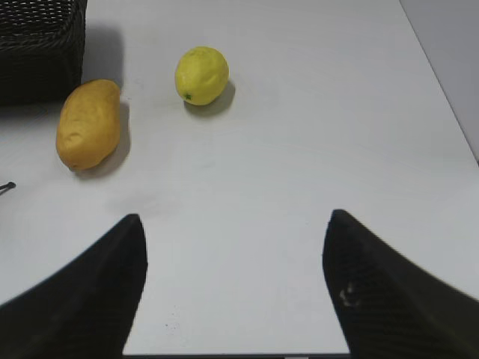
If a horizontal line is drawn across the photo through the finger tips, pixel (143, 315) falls below it.
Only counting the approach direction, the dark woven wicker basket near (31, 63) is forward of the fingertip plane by 35 cm.
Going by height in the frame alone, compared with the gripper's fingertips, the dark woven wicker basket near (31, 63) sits higher.
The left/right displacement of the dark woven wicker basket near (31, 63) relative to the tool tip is 24 cm to the left.
